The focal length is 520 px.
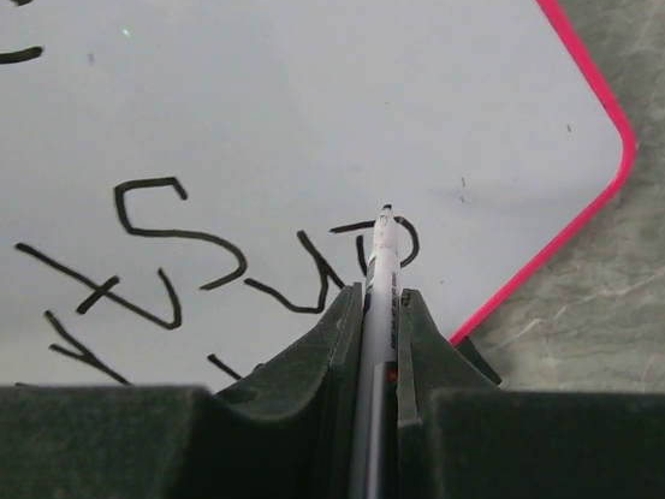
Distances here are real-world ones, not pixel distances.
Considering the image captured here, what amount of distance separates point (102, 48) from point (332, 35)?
0.237 ft

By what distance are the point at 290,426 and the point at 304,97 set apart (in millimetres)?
150

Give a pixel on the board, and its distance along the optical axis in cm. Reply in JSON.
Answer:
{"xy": [306, 69], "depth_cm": 18.2}

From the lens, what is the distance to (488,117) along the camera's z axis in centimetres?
19.8

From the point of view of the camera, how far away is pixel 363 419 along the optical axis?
91 millimetres

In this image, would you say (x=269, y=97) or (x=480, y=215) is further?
(x=480, y=215)

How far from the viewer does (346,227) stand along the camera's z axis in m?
0.212

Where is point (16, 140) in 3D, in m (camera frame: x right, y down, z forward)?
(-0.100, -0.035, 0.181)

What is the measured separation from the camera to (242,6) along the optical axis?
0.170 metres

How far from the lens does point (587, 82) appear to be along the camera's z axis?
19.7 cm

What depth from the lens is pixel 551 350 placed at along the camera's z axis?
0.254 meters

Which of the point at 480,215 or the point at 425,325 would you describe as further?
the point at 480,215

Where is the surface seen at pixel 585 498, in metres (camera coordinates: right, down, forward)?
(0.015, 0.015, 0.029)

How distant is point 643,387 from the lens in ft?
0.763

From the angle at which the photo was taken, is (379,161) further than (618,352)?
No

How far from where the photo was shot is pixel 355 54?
182 mm

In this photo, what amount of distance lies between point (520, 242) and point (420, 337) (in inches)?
5.53

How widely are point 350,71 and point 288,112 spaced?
0.087 ft

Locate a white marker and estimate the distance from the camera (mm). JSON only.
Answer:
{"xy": [383, 256], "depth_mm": 158}
